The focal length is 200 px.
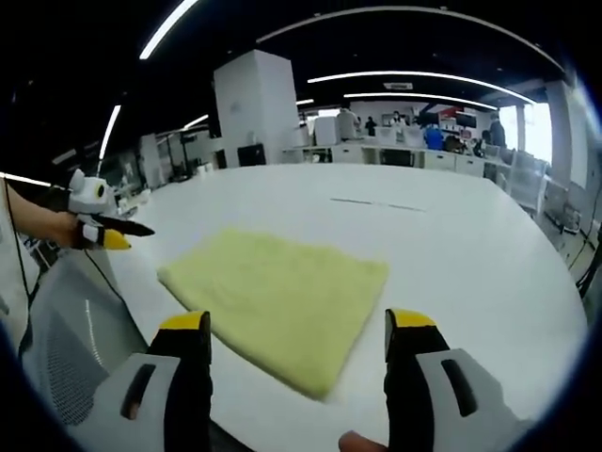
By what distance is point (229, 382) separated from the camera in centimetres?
15.2

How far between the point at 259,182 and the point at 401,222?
702mm

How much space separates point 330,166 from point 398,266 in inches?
34.79

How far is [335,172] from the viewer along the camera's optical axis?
92.3 centimetres

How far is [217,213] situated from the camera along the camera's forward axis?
62.2cm

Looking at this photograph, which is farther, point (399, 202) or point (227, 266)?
point (399, 202)

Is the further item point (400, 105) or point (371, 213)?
point (400, 105)

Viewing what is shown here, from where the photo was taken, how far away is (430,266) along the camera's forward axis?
10.69 inches

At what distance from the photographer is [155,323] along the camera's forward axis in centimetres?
22.3

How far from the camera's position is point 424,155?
1.83m

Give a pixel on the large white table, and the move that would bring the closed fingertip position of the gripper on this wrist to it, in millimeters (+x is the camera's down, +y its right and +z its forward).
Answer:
[451,245], offset (-18, 293, 177)

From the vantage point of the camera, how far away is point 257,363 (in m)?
0.17

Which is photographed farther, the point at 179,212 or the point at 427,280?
the point at 179,212

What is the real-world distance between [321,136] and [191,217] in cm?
226.9

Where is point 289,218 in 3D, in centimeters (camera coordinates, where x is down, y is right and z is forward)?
(-1.9, -2.0, 50.8)

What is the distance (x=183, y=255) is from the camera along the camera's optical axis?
0.39 metres

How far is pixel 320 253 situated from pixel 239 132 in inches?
128.13

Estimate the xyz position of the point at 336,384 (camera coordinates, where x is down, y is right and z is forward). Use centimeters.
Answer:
(15.3, 3.8, 14.5)
